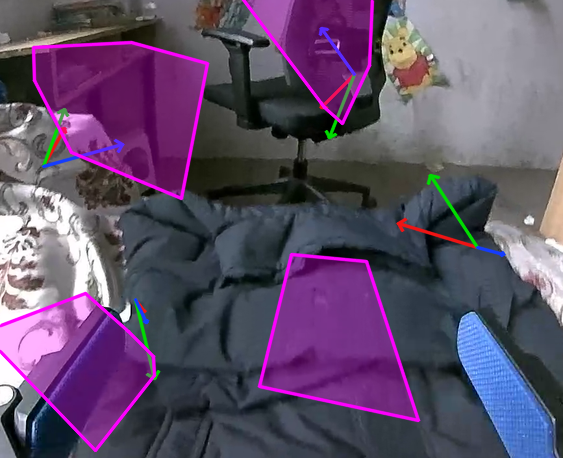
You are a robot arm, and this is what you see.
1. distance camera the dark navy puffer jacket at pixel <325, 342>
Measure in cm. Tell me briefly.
Around 33.4 centimeters.
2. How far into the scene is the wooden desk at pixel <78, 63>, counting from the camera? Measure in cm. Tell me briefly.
Approximately 89.6 centimeters.
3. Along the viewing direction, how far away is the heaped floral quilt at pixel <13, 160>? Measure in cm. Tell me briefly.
47.8 centimeters.
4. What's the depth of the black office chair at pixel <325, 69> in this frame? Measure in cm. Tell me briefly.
Its depth is about 101.2 centimeters.
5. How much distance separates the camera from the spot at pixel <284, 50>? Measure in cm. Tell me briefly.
94.0 centimeters from the camera.
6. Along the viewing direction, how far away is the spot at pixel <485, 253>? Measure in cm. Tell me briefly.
Somewhere near 48.0 centimeters.
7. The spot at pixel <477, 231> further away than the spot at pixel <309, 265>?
Yes
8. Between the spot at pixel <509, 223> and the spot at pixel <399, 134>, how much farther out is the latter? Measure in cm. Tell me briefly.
It's 40.8 centimeters deeper.
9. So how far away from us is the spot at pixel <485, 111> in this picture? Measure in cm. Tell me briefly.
Somewhere near 194.8 centimeters.
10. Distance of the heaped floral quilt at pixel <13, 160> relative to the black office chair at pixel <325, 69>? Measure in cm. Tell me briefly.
The distance is about 81.2 centimeters.
